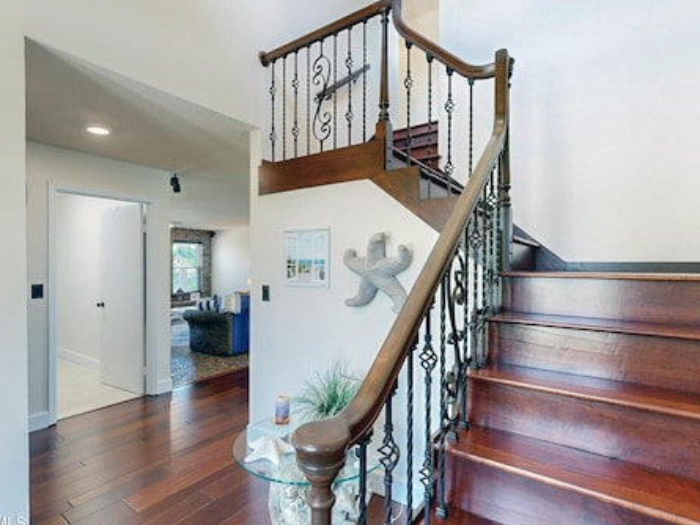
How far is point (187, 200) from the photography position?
6070mm

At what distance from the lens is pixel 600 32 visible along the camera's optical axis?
253 centimetres

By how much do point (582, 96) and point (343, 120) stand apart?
2067 mm

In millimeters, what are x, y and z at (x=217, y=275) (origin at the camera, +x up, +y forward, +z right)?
(-400, 11567, -3888)

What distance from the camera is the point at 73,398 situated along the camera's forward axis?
402cm

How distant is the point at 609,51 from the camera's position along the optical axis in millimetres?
2493

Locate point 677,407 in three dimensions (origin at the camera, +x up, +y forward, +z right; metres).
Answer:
(-0.41, 1.12, 0.93)

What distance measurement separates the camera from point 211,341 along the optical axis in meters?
5.89

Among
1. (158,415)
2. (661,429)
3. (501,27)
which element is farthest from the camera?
(158,415)

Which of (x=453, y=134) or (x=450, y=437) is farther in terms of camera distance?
(x=453, y=134)

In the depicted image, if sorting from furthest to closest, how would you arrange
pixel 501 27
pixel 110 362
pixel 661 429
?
pixel 110 362 > pixel 501 27 > pixel 661 429

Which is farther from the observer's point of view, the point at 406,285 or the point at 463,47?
the point at 463,47

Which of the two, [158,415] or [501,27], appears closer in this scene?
[501,27]

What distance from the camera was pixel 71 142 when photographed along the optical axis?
3293mm

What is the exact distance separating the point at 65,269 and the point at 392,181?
5.11 meters

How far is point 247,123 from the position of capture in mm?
2871

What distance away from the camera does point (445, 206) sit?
2074 millimetres

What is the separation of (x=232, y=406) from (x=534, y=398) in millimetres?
3200

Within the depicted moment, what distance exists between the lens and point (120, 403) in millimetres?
3884

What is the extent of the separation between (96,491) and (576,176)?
3.59 m

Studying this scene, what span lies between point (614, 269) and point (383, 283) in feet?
4.68

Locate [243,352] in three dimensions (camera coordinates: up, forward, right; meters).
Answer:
(-1.38, 5.97, -1.63)

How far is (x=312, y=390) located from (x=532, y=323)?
153cm
